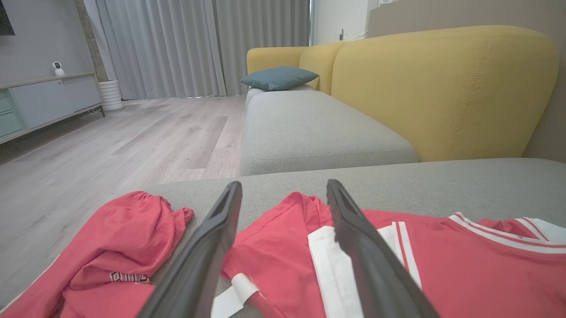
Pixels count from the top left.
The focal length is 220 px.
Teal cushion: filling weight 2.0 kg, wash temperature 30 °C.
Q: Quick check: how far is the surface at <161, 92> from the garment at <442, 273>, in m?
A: Best guess: 4.13 metres.
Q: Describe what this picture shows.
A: A gripper with two dark fingers is held over red and white clothing on a grey sofa seat with a yellow backrest, in a room with a wood-look floor and grey curtains.
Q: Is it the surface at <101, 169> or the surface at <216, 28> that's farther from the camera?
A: Farther: the surface at <216, 28>
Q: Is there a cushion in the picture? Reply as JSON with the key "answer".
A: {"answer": "yes"}
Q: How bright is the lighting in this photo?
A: Bright and even
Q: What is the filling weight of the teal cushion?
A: The filling weight of the teal cushion is 2.0 kg.
